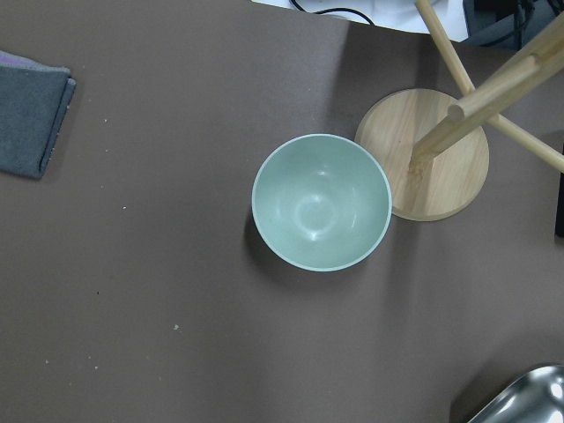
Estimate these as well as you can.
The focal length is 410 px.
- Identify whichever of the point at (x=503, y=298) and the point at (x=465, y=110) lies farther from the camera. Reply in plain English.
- My answer is the point at (x=503, y=298).
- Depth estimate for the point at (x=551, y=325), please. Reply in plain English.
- Its depth is about 43.4 cm.
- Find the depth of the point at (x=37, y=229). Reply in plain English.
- Looks like 43.2 cm.
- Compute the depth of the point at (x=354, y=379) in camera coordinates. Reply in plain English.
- Roughly 41.8 cm.
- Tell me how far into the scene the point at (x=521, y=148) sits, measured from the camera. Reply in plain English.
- The point at (x=521, y=148) sits about 46.7 cm away.
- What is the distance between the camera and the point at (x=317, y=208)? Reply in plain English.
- The camera is 43.9 cm from the point at (x=317, y=208).
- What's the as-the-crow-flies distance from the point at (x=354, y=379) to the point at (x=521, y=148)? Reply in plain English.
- roughly 31.9 cm
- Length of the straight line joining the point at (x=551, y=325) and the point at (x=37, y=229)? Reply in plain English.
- It comes to 55.7 cm.
